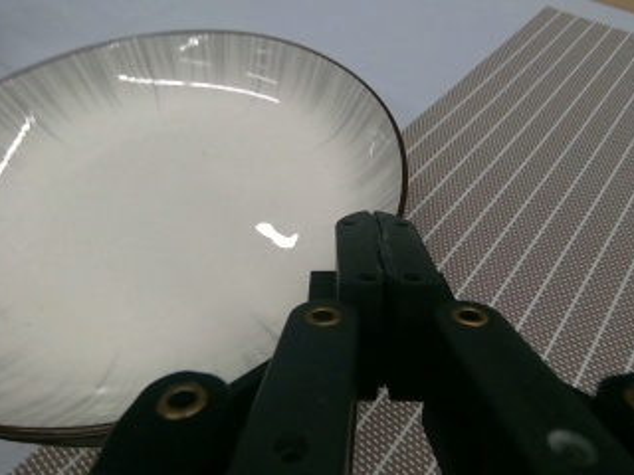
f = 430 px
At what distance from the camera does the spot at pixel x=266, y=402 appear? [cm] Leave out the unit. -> 5.2
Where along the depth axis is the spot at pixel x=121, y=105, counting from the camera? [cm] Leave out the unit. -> 21.8
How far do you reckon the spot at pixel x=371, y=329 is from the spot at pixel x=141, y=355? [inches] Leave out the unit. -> 4.3
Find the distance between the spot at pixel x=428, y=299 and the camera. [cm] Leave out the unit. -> 7.5
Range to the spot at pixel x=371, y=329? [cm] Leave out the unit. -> 7.8
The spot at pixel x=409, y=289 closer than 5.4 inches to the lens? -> Yes.
